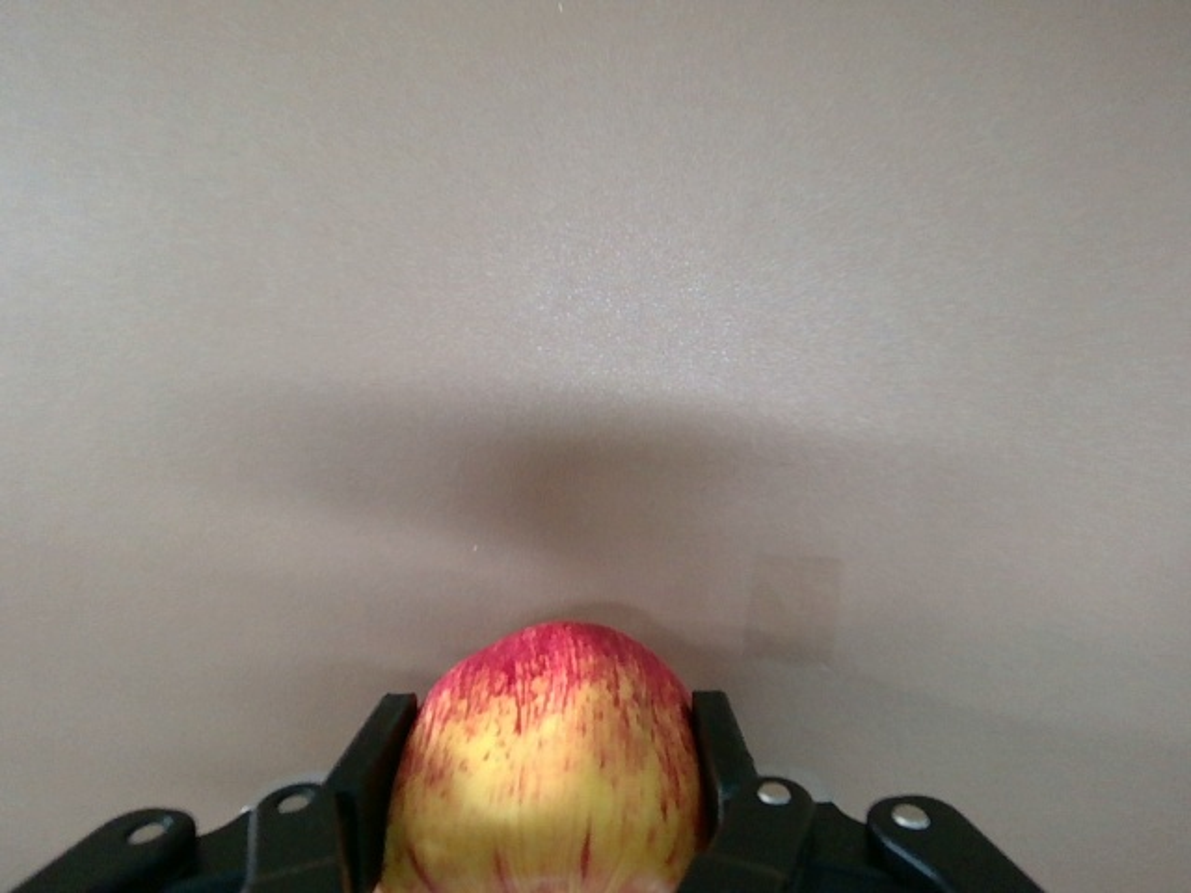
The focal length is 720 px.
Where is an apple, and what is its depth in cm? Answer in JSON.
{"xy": [548, 780], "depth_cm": 11.9}
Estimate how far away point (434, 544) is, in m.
0.192
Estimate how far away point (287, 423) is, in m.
0.191
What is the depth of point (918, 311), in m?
0.182
